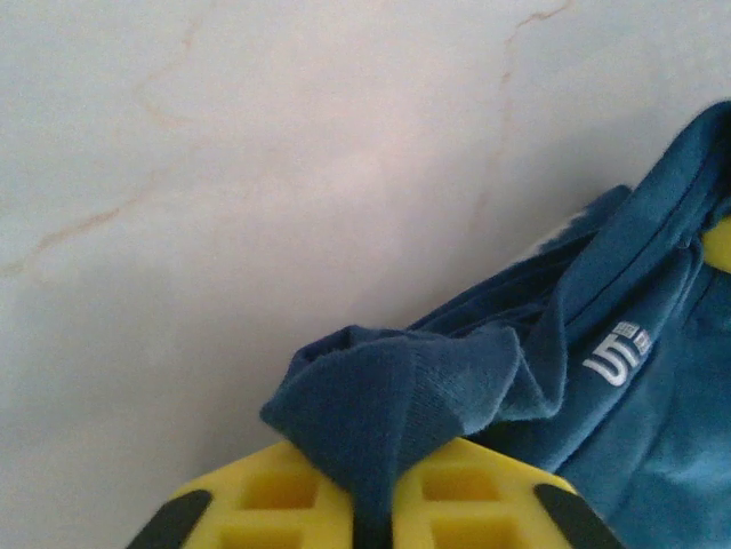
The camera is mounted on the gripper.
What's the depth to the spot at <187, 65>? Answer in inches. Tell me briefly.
I'd estimate 5.0 in.
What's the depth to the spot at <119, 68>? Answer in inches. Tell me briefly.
I'd estimate 4.6 in.
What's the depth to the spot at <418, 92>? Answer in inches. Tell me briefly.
I'd estimate 6.5 in.
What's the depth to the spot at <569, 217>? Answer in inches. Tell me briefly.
I'd estimate 7.9 in.
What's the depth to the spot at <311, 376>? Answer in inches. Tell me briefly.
I'd estimate 2.7 in.
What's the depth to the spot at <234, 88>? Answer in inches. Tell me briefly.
I'd estimate 5.2 in.
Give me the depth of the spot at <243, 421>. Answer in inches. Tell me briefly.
Close to 5.1 in.
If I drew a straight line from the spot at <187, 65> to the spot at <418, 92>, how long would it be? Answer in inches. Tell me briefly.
Around 3.2 in.
